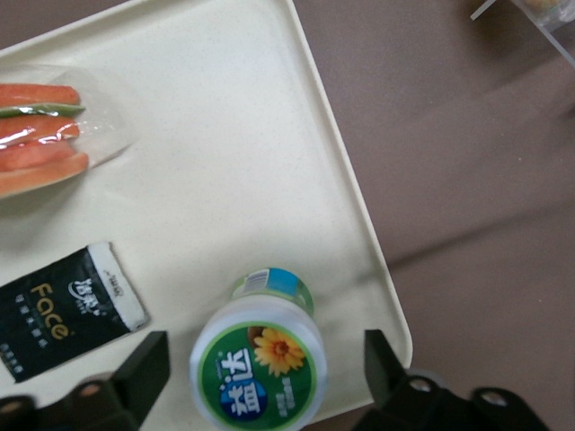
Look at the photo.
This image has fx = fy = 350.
What is the projected distance from the fingertips to the black sachet along the approach direction?
3.0 cm
Please give the three-axis offset from the jaws to the green gum.
0.3 cm to the left; 0.3 cm down; 1.9 cm back
Compute the distance along the gripper's forward axis from the finger tips to the tray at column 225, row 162.
6.3 cm
Horizontally speaking, is the black sachet right of the tool tip?
No
The tray: lateral and vertical shift needed to align the TCP?
3.0 cm to the left; 7.8 cm up
